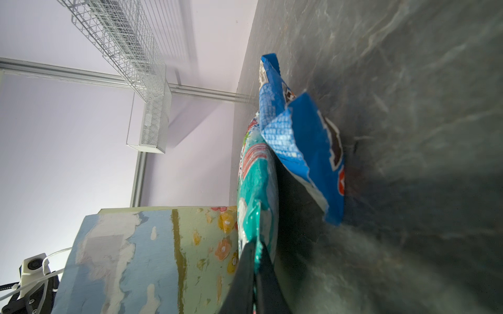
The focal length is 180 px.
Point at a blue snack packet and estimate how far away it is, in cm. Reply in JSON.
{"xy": [301, 135], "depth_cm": 6.7}
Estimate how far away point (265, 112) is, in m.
0.100
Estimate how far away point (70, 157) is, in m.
0.713
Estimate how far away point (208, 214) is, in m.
0.340
